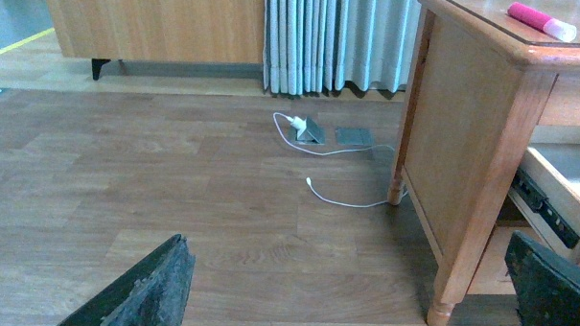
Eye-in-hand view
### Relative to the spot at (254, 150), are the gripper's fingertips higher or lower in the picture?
Lower.

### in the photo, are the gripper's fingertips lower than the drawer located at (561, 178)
Yes.

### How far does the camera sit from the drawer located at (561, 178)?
Roughly 41.9 centimeters.

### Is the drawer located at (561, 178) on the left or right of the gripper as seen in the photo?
Right.

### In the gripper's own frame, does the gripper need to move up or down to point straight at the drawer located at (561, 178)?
Down.

